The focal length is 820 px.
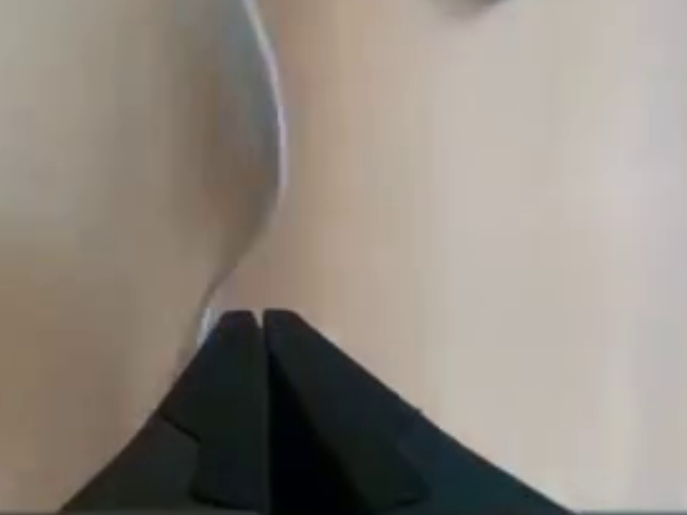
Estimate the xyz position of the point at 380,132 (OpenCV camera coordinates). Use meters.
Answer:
(0.007, -0.028, 0.188)

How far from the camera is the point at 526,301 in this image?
0.703ft

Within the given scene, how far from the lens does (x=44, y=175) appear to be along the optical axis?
14.4 centimetres

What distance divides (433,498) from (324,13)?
136 millimetres

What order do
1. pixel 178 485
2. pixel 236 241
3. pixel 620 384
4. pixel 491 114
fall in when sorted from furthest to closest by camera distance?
pixel 620 384
pixel 491 114
pixel 236 241
pixel 178 485

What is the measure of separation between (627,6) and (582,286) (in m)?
0.08

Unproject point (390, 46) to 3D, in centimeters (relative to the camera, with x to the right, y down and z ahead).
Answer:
(1.0, -4.8, 18.9)

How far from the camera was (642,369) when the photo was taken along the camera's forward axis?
0.786 ft

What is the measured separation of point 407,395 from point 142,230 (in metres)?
0.07

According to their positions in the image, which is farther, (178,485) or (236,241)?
(236,241)

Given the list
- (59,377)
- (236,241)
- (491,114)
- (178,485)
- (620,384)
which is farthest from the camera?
(620,384)

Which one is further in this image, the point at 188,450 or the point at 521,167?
the point at 521,167

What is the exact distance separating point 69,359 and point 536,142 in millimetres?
129

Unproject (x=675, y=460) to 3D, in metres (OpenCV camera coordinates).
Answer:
(0.089, 0.055, 0.248)

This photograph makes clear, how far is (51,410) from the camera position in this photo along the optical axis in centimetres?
14.6

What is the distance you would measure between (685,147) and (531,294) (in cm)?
7.2

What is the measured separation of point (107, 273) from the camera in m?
0.15

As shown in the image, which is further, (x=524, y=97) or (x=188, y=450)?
(x=524, y=97)

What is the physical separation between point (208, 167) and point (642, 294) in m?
0.13

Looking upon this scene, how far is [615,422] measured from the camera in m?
0.23

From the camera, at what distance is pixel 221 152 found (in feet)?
0.54

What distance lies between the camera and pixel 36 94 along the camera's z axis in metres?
0.14

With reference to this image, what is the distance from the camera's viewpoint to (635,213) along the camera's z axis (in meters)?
0.24
